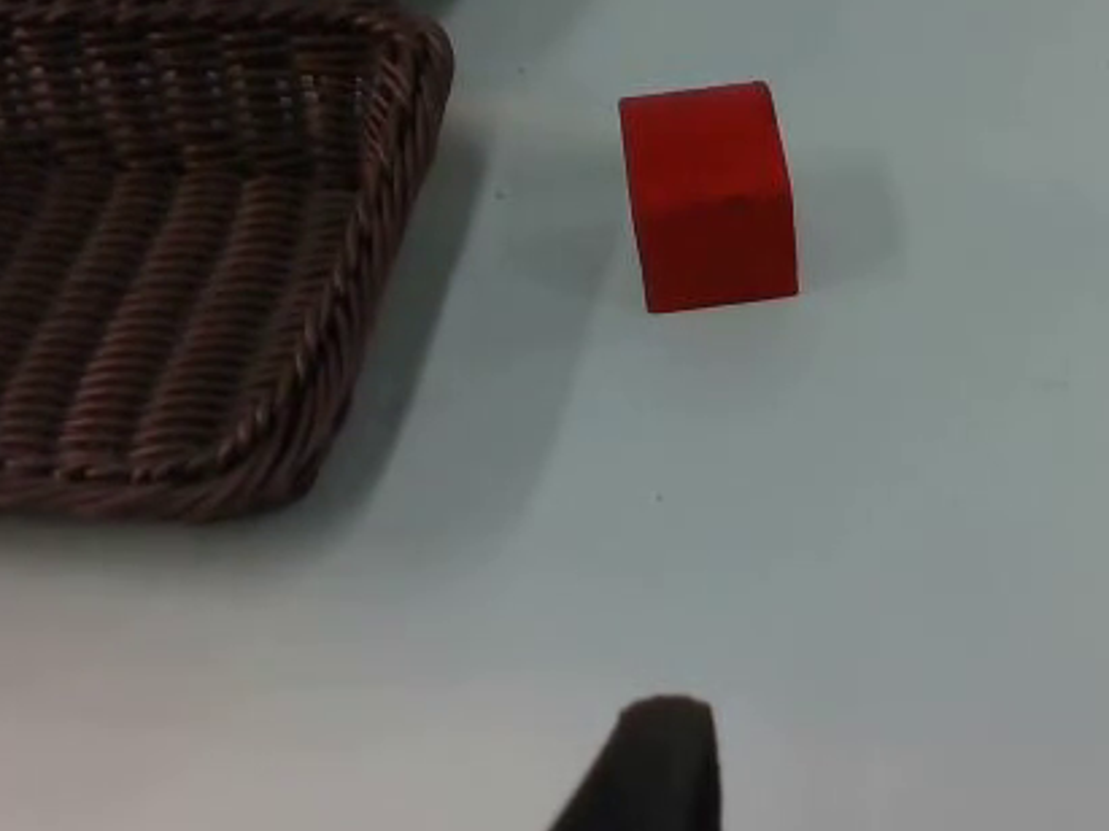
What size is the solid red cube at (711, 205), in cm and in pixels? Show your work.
Real size ≈ 6.6 cm
Endpoints: (697, 92), (724, 303)
Apparent size = sqrt((724 - 697)^2 + (303 - 92)^2) = 213 px
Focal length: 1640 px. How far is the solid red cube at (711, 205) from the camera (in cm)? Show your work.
Depth = focal length * real size / apparent size = 1640 * 6.6 / 213 = 50.8 cm
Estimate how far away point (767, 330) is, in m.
0.510
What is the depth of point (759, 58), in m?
0.596
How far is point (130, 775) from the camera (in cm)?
42.4
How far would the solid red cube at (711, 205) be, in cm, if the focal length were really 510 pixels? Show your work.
Depth = focal length * real size / apparent size = 510 * 6.6 / 213 = 15.8 cm
